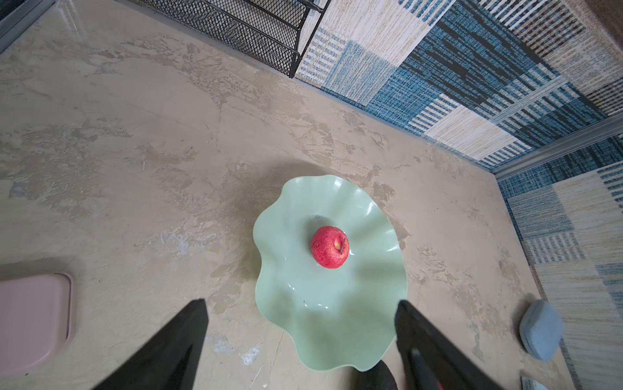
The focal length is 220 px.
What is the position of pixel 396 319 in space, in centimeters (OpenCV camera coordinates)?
(4.3, 5.4, 9.7)

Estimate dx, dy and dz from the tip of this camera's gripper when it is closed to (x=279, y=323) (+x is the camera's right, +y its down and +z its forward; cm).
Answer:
(-2.0, 7.9, 13.2)

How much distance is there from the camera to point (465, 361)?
62mm

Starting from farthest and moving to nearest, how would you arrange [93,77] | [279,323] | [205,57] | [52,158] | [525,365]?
[525,365] → [205,57] → [93,77] → [52,158] → [279,323]

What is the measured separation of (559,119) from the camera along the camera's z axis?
577mm

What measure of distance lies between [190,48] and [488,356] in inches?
30.28

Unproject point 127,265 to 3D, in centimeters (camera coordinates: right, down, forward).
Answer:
(-19.0, 8.0, 24.1)

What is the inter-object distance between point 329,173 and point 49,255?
37.8 cm

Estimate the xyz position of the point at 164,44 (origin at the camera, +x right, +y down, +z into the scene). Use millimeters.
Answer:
(-233, -232, 376)

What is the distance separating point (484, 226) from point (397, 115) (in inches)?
14.23

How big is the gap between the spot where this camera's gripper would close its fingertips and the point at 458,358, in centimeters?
5.6

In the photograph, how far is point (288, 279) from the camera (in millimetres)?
303

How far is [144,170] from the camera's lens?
28.5 centimetres

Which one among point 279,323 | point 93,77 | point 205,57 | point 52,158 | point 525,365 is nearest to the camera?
point 279,323

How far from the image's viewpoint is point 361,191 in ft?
1.12

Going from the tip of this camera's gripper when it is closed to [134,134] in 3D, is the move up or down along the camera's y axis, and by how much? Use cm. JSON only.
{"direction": "up", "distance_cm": 11.9}

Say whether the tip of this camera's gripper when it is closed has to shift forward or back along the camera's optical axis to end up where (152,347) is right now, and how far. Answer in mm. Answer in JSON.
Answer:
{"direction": "back", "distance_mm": 26}

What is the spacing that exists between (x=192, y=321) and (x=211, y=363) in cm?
21.2

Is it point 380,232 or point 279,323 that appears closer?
point 279,323

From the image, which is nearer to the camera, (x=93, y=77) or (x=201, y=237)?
(x=201, y=237)

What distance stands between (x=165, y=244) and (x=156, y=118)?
6.87 inches

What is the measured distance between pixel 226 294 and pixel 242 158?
18.6 centimetres

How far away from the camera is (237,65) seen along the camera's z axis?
0.43 m

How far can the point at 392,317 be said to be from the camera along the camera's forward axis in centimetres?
29.5

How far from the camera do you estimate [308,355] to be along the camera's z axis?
232 millimetres

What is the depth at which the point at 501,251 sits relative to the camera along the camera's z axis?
0.57m

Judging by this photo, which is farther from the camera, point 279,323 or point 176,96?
point 176,96
